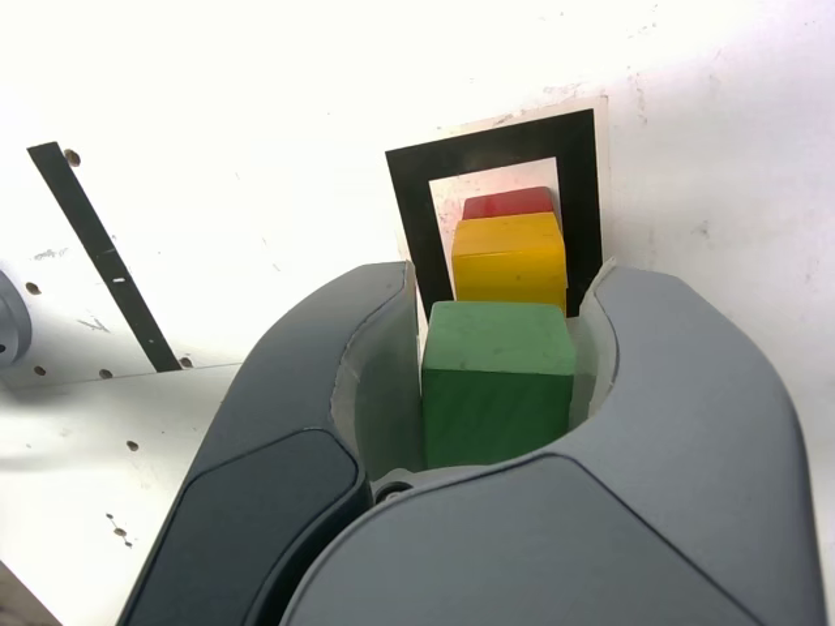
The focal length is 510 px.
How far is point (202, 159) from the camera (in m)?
0.26
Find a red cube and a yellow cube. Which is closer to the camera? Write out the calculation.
Red cube: pixel (510, 204), depth: about 23.8 cm
Yellow cube: pixel (510, 258), depth: about 18.2 cm
Depths: 18.2 < 23.8
Closer: yellow cube
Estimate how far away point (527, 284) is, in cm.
18.7
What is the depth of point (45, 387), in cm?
36.1
